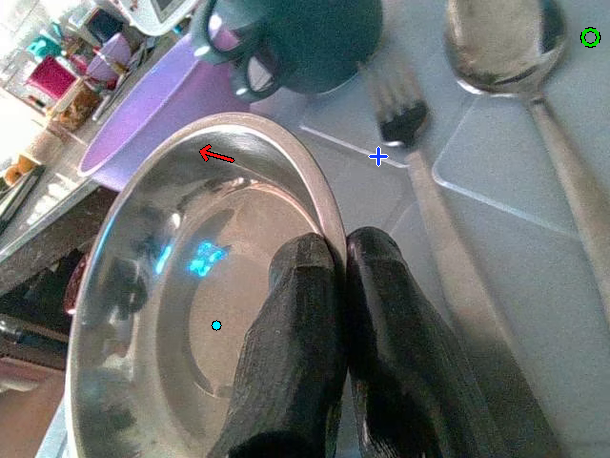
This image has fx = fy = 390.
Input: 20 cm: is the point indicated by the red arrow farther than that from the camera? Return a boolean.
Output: false
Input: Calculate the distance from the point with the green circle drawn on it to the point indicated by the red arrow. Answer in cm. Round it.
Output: approx. 14 cm
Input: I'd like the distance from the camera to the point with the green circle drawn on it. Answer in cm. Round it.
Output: approx. 12 cm
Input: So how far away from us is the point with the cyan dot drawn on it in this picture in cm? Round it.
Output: approx. 16 cm
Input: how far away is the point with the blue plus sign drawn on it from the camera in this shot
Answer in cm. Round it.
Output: approx. 16 cm
